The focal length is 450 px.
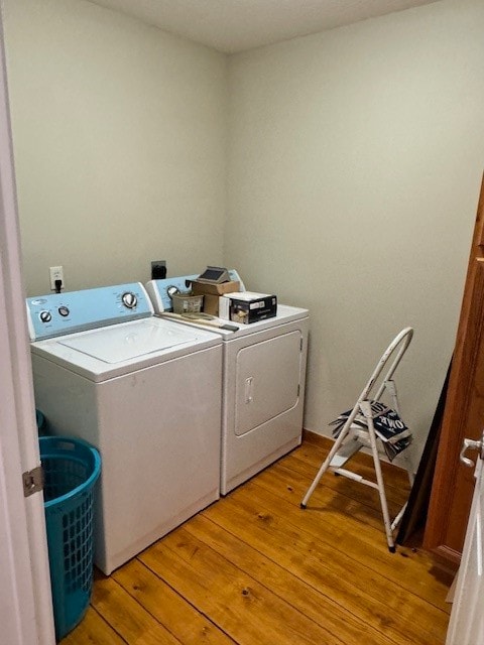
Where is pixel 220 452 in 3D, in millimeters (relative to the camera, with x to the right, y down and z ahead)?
(-108, 644, 2230)

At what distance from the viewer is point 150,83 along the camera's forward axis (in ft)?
7.90

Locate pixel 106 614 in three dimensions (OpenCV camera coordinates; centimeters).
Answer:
(-49, 106, 163)

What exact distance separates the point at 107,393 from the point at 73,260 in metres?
0.92

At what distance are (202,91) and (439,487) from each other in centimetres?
244

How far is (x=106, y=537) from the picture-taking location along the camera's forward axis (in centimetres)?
175

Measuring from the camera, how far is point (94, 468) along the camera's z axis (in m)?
1.62

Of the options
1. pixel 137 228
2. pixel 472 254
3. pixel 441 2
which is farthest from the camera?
pixel 137 228

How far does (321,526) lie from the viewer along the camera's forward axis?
2.12 m

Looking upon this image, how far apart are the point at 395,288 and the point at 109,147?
5.45ft

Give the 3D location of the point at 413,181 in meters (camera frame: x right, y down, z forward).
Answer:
(0.85, -0.70, 2.22)

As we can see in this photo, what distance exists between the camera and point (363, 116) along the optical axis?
232 centimetres

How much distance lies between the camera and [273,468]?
8.50 ft

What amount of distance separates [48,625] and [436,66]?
8.32 ft

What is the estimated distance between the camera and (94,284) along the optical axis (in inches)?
93.7

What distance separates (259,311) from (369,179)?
0.91 meters

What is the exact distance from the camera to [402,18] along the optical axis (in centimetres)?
211

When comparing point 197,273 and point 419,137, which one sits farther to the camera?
point 197,273

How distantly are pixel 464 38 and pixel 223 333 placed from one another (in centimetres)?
168

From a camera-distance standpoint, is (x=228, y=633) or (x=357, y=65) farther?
(x=357, y=65)

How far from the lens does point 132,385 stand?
172 centimetres

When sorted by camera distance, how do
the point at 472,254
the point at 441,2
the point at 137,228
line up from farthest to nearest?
1. the point at 137,228
2. the point at 441,2
3. the point at 472,254

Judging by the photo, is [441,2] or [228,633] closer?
[228,633]
